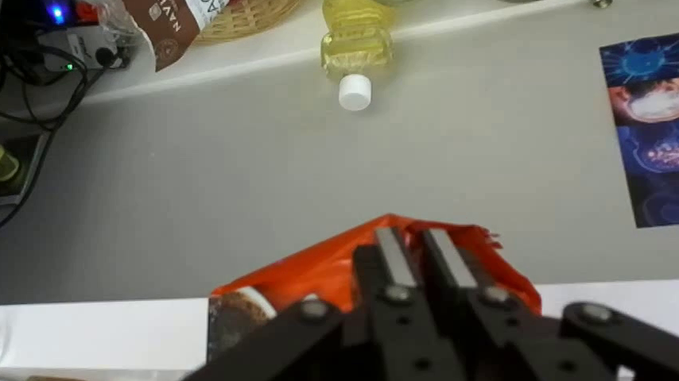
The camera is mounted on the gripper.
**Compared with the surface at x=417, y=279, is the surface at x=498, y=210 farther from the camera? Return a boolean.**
true

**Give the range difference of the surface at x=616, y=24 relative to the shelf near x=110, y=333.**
Roughly 23.0 cm.

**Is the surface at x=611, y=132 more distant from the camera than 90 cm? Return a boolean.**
false

